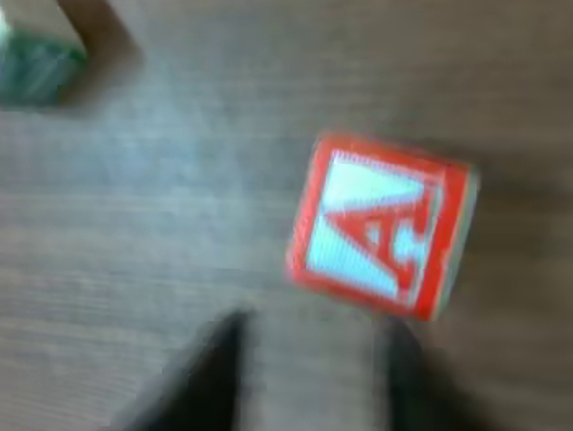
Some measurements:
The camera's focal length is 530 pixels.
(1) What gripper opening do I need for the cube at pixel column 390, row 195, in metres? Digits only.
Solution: 0.031
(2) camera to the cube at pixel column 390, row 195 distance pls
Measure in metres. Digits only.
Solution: 0.100
